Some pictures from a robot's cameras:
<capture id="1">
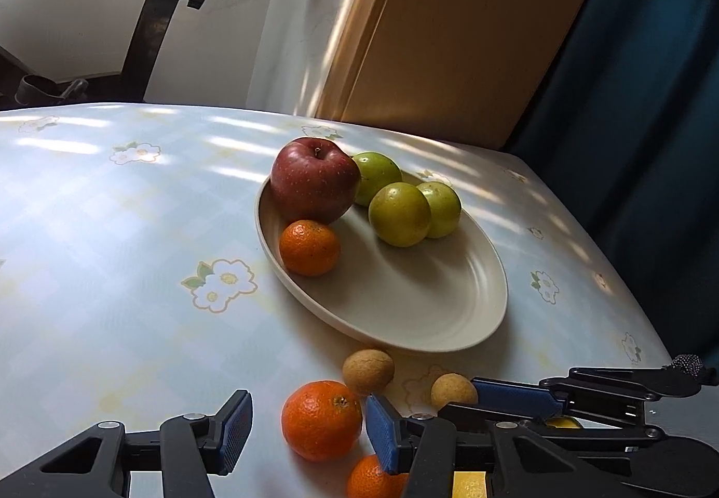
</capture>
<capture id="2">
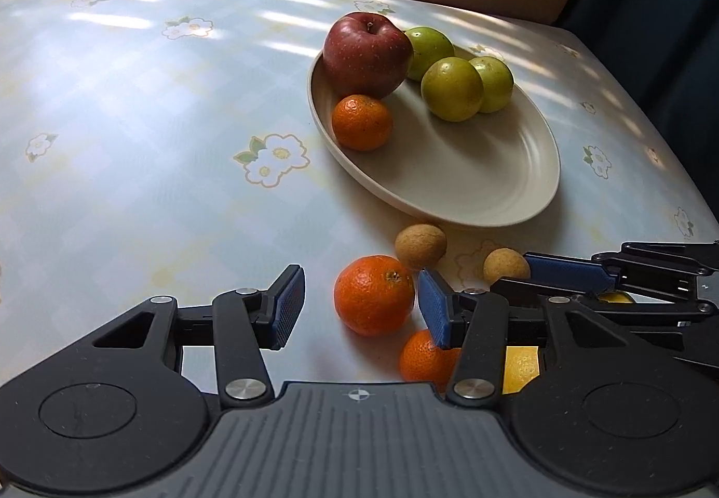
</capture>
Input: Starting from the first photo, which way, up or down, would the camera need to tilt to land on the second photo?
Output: Down.
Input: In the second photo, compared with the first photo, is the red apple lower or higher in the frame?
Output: Higher.
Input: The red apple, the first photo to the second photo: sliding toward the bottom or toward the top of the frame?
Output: Toward the top.
